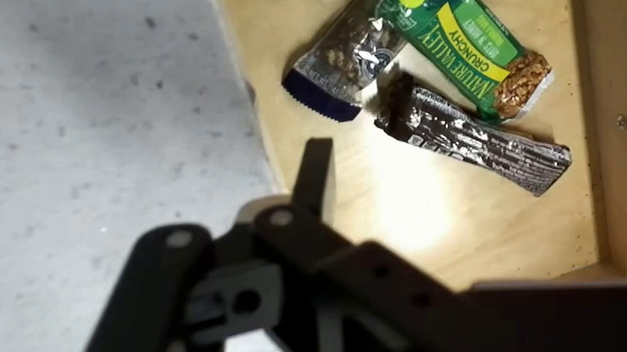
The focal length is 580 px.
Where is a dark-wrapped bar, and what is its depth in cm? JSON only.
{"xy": [479, 142], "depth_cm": 32.6}
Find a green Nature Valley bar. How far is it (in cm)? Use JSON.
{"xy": [459, 39], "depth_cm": 29.9}
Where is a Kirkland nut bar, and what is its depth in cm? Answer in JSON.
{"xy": [353, 43], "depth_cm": 30.1}
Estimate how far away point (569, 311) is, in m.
0.088
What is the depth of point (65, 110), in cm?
14.9
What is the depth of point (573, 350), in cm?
8.1
